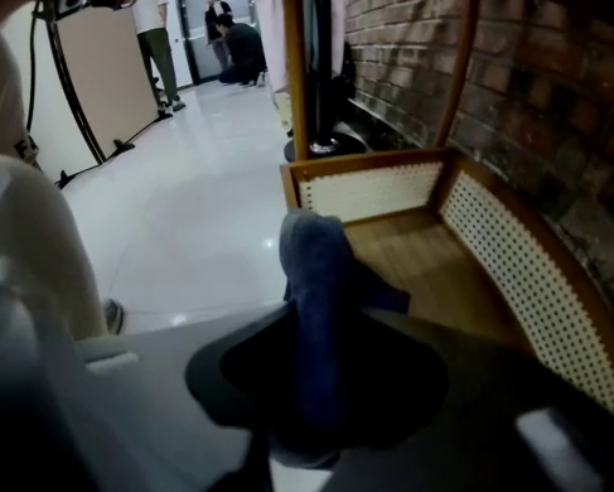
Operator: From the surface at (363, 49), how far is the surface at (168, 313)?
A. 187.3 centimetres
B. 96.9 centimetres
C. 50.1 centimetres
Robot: B
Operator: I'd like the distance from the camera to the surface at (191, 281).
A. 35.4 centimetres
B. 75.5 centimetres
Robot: A
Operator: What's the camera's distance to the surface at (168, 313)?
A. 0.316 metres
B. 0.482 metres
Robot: A
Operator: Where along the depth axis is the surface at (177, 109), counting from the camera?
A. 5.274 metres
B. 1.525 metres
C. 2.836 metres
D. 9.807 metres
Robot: B
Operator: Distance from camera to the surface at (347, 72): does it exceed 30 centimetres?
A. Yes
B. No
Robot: A
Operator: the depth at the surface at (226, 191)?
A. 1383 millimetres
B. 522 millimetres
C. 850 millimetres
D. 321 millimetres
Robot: B
